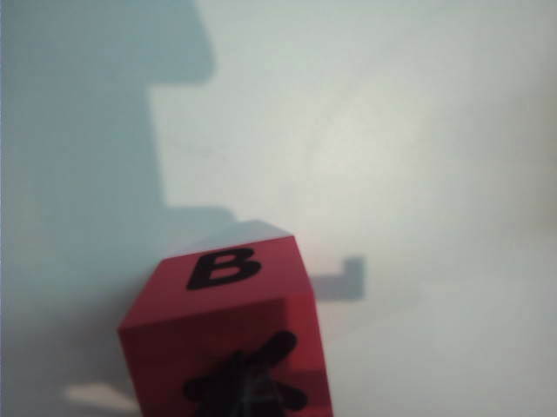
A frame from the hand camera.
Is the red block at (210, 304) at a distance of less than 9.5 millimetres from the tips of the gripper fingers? Nope.
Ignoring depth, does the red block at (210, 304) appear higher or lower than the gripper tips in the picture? Higher.
